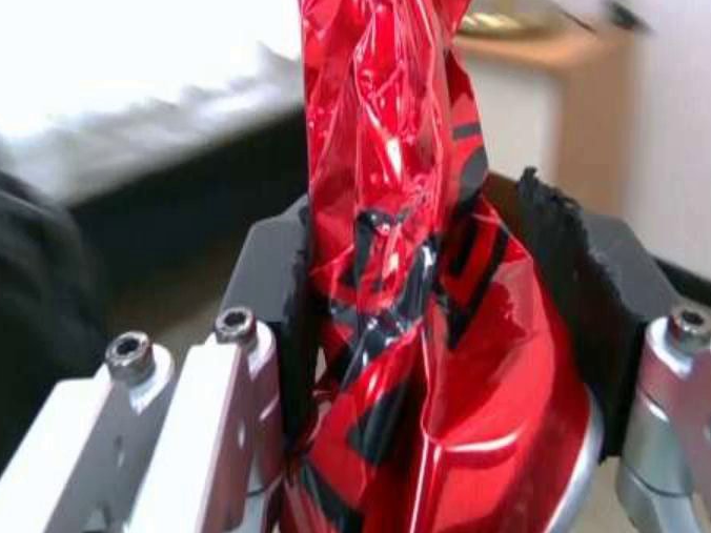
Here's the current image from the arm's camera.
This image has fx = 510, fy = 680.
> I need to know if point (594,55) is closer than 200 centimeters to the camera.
yes
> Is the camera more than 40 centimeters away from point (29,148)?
yes
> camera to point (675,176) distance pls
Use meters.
Estimated at 1.015 meters.
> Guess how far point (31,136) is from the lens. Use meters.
0.673 meters from the camera.
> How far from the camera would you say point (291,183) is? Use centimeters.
I'd estimate 105.7 centimeters.
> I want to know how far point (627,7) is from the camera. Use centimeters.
Its depth is about 98.4 centimeters.
